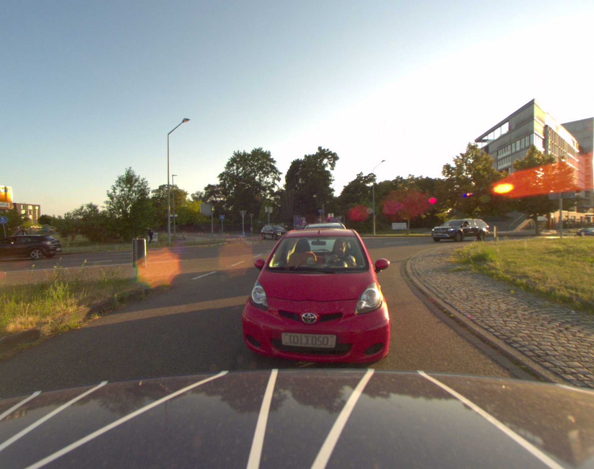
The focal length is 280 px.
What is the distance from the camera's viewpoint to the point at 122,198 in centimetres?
2680

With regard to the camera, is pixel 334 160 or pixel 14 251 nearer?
pixel 14 251

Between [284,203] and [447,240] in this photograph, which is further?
[284,203]

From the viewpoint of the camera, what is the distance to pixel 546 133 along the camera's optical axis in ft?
242

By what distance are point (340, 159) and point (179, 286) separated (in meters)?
46.6

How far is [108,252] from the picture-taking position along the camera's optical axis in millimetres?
18900

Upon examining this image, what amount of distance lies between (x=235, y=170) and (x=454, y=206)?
43.9 m

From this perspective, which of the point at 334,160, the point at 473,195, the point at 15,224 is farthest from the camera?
the point at 334,160

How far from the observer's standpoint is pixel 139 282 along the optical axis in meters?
7.14

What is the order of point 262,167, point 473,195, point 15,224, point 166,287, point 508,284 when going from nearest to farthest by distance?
point 508,284 < point 166,287 < point 15,224 < point 473,195 < point 262,167

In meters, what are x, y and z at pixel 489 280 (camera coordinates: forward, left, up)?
(7.52, -4.74, -1.14)

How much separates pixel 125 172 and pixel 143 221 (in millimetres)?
5280

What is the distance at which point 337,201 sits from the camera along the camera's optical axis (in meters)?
63.3

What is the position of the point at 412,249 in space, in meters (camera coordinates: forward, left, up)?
(17.24, -6.64, -0.88)

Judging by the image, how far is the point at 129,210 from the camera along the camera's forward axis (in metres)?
26.4

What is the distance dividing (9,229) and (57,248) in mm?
13493

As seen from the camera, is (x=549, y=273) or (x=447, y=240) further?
(x=447, y=240)

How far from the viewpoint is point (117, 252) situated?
63.1ft

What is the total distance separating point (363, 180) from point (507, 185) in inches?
1570

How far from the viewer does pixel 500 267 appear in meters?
8.79

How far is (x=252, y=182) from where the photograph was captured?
62.8 meters

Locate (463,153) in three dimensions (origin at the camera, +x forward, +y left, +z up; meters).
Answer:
(42.17, -23.33, 11.57)

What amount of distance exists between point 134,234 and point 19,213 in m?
9.42
